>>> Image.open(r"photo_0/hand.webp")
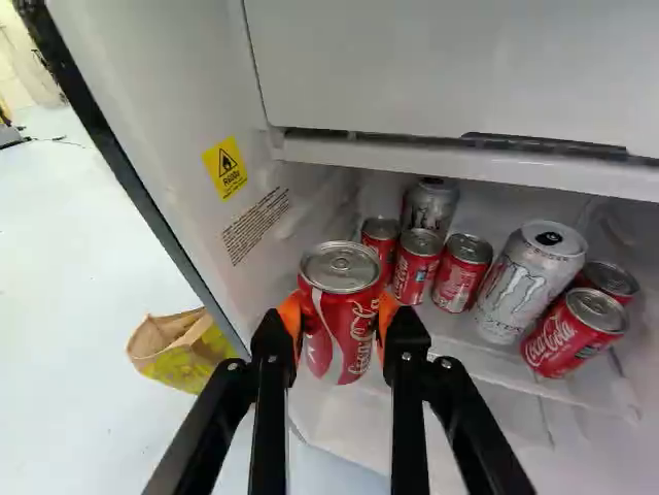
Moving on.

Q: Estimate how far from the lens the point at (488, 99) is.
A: 12.2 centimeters.
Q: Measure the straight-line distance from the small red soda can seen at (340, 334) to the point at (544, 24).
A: 17.9 centimeters.
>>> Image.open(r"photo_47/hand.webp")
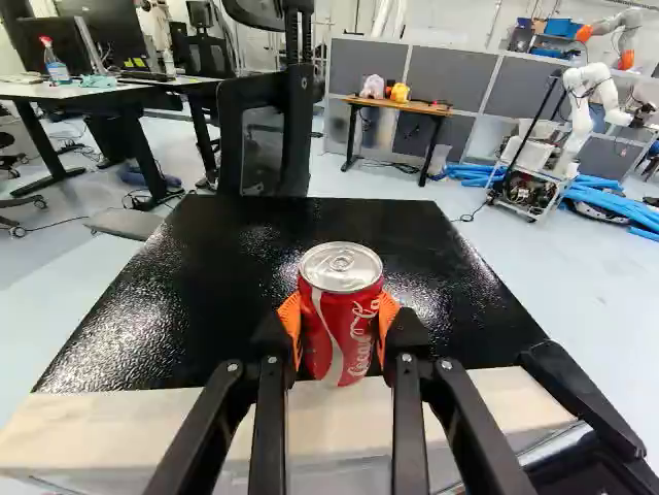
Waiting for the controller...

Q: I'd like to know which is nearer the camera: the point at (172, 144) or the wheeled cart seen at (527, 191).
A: The wheeled cart seen at (527, 191).
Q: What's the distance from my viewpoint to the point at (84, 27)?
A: 137.6 centimeters.
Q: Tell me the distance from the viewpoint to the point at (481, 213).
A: 231.3 centimeters.
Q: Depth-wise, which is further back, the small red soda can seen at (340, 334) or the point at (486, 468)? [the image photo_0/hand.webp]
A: The small red soda can seen at (340, 334).
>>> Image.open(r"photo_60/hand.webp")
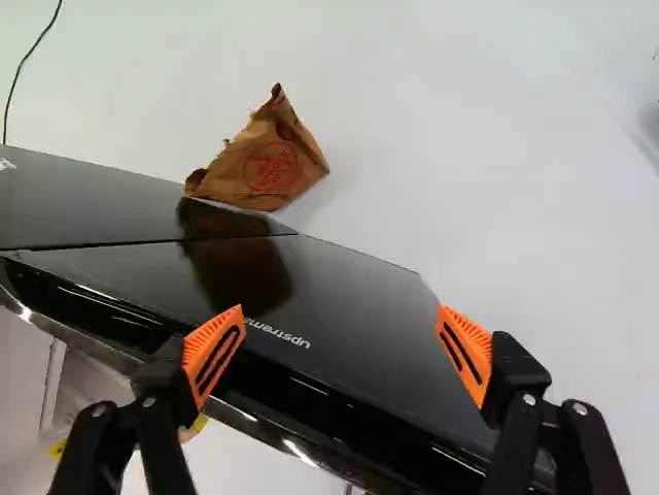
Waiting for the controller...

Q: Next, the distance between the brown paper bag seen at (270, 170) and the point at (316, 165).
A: 16.6 centimeters.
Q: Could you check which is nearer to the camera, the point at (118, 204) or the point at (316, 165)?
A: The point at (118, 204).
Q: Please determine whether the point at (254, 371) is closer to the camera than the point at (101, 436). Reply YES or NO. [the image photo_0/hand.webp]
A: YES.
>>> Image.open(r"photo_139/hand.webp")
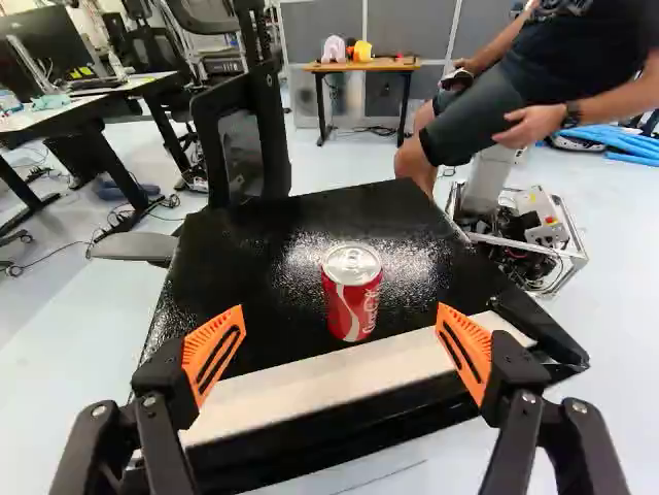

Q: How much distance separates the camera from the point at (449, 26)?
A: 228.1 centimeters.
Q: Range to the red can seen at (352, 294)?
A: 21.4 centimeters.
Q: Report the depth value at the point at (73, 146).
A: 228.8 centimeters.
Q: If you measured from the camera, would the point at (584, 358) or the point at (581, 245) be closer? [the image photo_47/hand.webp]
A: The point at (584, 358).
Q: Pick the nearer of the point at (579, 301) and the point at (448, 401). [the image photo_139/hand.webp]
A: The point at (448, 401).
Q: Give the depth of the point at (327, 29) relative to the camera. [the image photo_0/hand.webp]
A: 12.0 centimeters.
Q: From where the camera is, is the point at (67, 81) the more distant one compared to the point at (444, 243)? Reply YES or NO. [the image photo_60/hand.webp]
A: YES.
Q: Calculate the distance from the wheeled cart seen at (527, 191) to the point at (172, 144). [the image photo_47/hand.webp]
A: 387.5 centimeters.
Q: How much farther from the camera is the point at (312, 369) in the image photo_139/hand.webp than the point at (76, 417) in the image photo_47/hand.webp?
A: 9.1 centimeters.
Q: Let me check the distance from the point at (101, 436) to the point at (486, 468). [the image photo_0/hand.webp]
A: 90.3 centimeters.
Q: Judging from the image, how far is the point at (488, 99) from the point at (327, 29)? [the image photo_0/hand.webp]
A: 8.7 centimeters.
